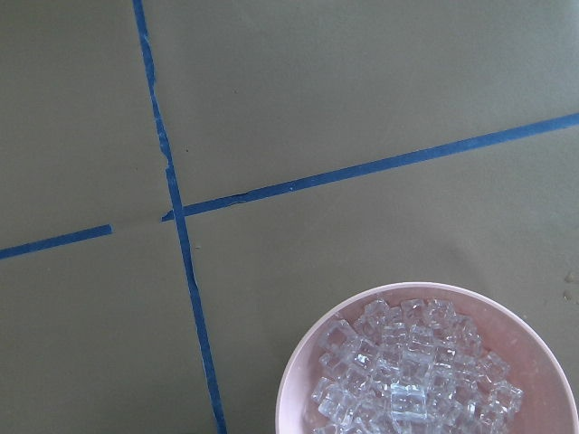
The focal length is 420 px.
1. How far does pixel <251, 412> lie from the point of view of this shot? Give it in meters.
Looks like 0.402 m.
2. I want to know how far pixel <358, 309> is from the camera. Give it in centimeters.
Somewhere near 35.6 cm.
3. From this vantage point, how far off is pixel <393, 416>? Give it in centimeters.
Maybe 34.1 cm.
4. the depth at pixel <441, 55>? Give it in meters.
Looks like 0.384 m.
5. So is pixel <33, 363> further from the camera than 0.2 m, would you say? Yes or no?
yes
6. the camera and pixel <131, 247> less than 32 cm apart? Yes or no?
no
